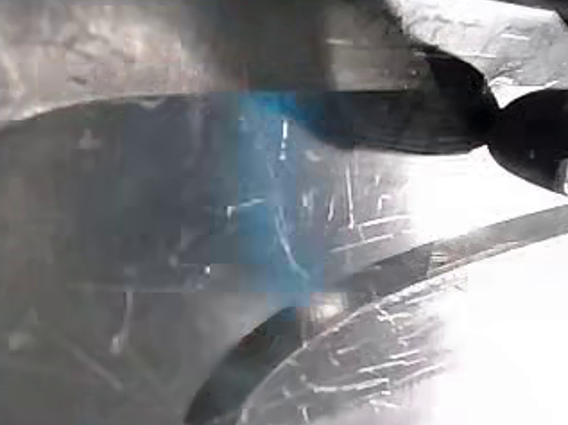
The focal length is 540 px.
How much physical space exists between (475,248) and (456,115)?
2.7 cm

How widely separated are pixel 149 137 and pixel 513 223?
0.076m

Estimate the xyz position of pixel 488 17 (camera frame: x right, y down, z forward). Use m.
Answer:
(0.041, -0.039, 0.101)

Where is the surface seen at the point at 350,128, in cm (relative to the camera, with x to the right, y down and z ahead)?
(1.2, -1.4, 9.2)

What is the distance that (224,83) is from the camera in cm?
8.2

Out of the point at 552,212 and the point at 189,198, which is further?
the point at 552,212

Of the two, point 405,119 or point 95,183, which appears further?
point 405,119

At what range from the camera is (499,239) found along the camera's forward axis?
108 millimetres

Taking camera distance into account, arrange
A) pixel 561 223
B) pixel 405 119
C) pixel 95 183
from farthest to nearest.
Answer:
pixel 561 223, pixel 405 119, pixel 95 183

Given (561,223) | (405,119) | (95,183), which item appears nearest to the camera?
(95,183)

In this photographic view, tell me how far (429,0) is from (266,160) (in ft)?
0.144

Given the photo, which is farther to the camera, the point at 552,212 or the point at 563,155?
the point at 552,212

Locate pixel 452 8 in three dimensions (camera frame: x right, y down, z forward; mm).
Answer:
(32, -39, 98)

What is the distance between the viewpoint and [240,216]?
86mm

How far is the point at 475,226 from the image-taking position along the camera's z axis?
0.105 metres

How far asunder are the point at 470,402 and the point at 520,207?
1.75 inches

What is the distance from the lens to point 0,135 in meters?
0.070

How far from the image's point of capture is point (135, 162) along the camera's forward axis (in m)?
0.078

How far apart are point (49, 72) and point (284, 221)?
0.039 meters

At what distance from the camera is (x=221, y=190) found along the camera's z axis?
0.084 meters

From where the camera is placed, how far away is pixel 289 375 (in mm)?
96

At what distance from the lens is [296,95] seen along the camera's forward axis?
0.087 m
